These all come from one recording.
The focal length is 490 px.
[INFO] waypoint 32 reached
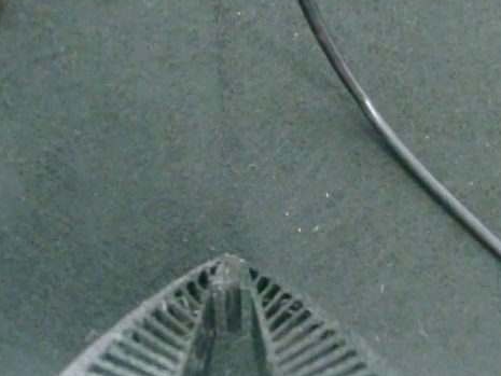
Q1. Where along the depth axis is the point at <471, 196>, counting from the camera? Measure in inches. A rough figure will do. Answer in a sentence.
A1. Relative to the camera, the point at <471, 196> sits at a depth of 6 in.

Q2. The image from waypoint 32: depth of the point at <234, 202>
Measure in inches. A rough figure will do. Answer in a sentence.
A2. The point at <234, 202> appears at a camera distance of 6 in.

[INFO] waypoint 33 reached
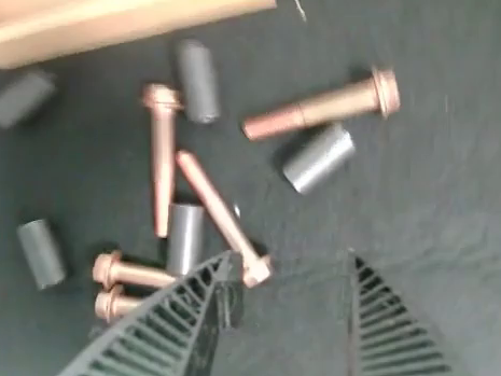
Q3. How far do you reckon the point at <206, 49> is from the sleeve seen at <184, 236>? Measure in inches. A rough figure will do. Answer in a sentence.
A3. The real-world distance between the point at <206, 49> and the sleeve seen at <184, 236> is approximately 4 in.

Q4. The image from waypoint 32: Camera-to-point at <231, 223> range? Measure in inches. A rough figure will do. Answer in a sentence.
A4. The point at <231, 223> lies at roughly 6 in from the camera.

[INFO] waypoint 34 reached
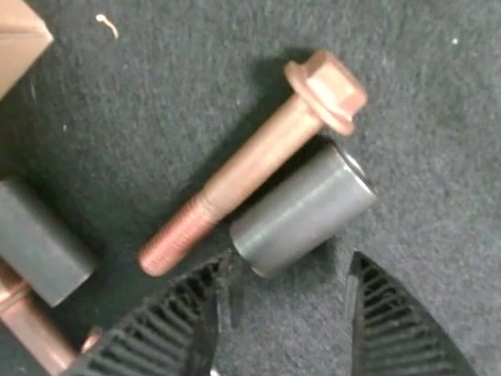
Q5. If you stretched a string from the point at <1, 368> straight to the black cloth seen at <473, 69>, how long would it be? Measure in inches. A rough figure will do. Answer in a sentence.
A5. Going straight from the point at <1, 368> to the black cloth seen at <473, 69> covers 7 in.

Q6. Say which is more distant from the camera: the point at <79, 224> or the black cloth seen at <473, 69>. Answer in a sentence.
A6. Comparing how far the point at <79, 224> and the black cloth seen at <473, 69> are from the camera, the farther is the point at <79, 224>.

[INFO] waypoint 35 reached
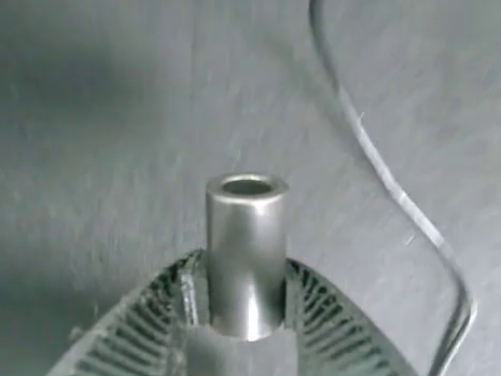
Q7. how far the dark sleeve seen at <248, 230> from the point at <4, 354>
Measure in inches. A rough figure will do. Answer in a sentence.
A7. Going straight from the dark sleeve seen at <248, 230> to the point at <4, 354> covers 7 in.

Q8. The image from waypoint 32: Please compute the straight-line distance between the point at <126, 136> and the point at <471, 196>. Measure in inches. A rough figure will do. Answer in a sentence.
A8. The segment joining the point at <126, 136> and the point at <471, 196> has a length of 4 in.

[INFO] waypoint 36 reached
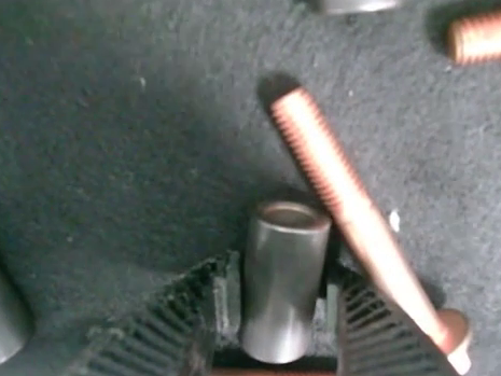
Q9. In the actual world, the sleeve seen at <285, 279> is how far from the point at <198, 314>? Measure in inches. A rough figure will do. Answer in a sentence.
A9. The distance from the sleeve seen at <285, 279> to the point at <198, 314> is 1 in.

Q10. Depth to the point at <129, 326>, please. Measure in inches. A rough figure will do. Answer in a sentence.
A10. The z-distance from the camera to the point at <129, 326> is 4 in.

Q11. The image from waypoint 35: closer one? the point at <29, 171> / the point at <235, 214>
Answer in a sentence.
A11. Of the point at <29, 171> and the point at <235, 214>, the camera is closer to the point at <235, 214>.

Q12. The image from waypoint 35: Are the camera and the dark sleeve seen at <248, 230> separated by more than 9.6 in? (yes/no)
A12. No.

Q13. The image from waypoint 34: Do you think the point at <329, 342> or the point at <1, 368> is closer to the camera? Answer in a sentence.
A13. Weighing the point at <329, 342> against the point at <1, 368> for camera distance, the nearer is the point at <329, 342>.

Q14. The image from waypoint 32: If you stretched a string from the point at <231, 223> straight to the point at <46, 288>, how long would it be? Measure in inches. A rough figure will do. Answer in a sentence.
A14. Taking depth into account, the point at <231, 223> and the point at <46, 288> are 2 in apart.

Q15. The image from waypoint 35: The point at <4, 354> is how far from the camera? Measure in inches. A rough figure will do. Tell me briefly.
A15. The scene depth at the point at <4, 354> is 9 in.

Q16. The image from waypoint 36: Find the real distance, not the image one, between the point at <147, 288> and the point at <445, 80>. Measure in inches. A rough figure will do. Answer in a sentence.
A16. A straight line from the point at <147, 288> to the point at <445, 80> would be 4 in long.

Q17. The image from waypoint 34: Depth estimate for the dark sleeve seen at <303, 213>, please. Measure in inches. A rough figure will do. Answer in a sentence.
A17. The camera's distance to the dark sleeve seen at <303, 213> comes out to 5 in.

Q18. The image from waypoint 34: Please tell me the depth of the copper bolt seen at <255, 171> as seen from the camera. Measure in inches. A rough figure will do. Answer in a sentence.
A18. The range from the camera to the copper bolt seen at <255, 171> is 5 in.

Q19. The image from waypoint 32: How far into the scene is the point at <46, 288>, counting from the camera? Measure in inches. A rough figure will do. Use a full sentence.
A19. The camera's distance to the point at <46, 288> comes out to 6 in.

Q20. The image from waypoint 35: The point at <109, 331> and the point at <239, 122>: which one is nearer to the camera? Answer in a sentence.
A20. Of the point at <109, 331> and the point at <239, 122>, nearest the camera position is the point at <109, 331>.

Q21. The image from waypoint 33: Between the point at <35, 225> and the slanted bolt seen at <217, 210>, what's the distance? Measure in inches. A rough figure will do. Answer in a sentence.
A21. The estimated distance from the slanted bolt seen at <217, 210> to the point at <35, 225> is 4 in.

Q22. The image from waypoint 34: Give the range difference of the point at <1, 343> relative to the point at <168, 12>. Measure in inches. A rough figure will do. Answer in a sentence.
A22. Behind the point at <168, 12>, at a greater camera distance, sits the point at <1, 343>, by 2 in.

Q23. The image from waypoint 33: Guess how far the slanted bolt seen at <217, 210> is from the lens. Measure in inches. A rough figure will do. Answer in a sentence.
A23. Along the camera's viewing axis, the slanted bolt seen at <217, 210> is 10 in out.

